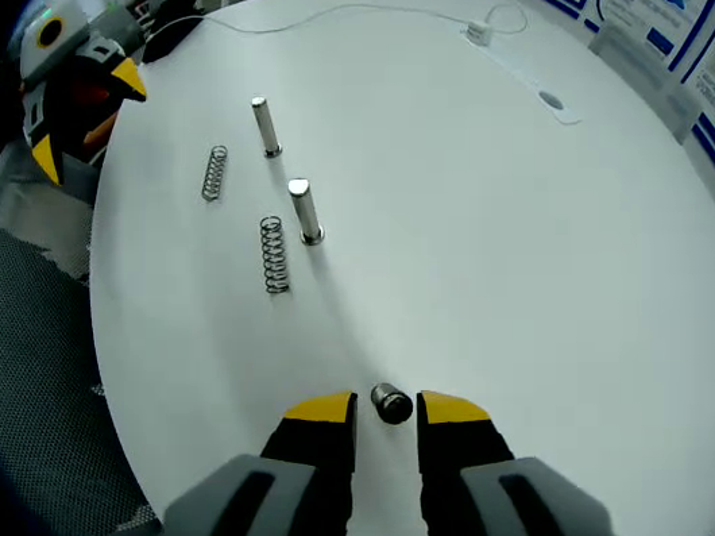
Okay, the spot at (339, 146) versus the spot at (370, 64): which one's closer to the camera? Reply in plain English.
The spot at (339, 146) is the nearer one.

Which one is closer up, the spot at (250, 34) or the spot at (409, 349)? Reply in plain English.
I'd say the spot at (409, 349).

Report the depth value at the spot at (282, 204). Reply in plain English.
About 21 cm.

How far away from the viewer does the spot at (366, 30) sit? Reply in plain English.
33 cm or so.

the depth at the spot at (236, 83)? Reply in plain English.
Depth: 27 cm.

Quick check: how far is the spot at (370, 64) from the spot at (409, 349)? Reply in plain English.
roughly 32 cm

